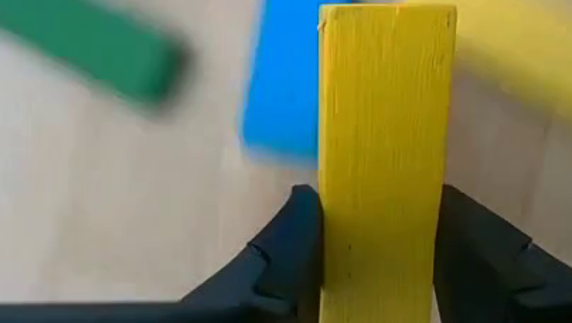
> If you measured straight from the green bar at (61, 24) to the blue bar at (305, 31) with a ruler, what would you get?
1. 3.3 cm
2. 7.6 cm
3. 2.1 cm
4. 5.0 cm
2
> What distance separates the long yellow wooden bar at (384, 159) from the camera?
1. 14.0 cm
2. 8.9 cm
2
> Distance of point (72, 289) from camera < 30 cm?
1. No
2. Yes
2
